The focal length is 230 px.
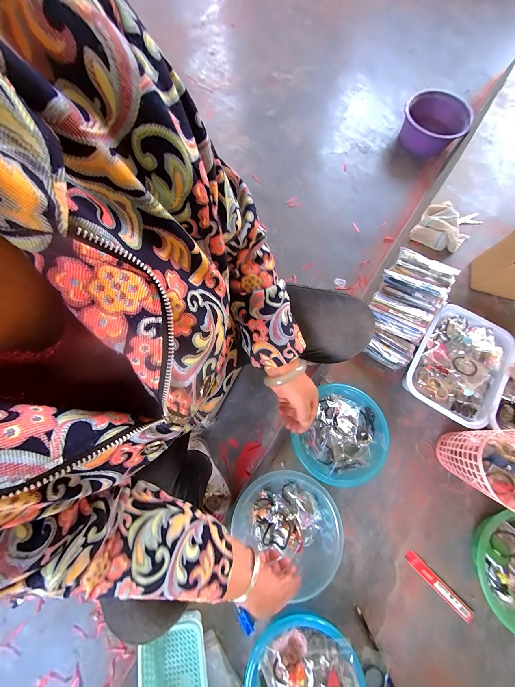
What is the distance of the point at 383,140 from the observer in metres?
1.094

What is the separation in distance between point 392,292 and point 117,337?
69.8 cm

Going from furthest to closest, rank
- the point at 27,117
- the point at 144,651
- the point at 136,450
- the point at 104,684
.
1. the point at 104,684
2. the point at 144,651
3. the point at 136,450
4. the point at 27,117

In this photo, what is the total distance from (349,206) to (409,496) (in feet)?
3.535

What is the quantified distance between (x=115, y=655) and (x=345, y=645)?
2.253 feet

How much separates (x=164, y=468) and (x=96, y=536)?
0.521 feet

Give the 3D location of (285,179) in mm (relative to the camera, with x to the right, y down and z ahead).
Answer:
(137, -795, 1105)

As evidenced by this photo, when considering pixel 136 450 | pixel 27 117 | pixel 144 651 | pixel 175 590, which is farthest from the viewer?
pixel 144 651

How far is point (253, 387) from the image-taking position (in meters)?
0.830

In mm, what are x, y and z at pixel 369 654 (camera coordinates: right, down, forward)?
(247, 684, 502)

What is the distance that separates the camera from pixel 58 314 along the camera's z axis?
14.5 cm

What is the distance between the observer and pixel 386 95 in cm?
118.9

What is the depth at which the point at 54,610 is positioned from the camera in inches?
26.49

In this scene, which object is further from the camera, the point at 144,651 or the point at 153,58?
the point at 144,651

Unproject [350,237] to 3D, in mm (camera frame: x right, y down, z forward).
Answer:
(403, -458, 988)

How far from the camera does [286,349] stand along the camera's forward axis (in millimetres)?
348

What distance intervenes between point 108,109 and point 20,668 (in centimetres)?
131.5

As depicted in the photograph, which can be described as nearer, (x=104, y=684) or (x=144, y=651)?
(x=144, y=651)

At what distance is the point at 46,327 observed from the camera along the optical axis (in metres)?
0.145

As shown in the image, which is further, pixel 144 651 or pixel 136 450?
pixel 144 651

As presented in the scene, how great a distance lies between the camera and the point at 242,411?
31.66 inches

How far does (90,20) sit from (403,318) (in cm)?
67.1

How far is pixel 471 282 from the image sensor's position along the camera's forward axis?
696 mm
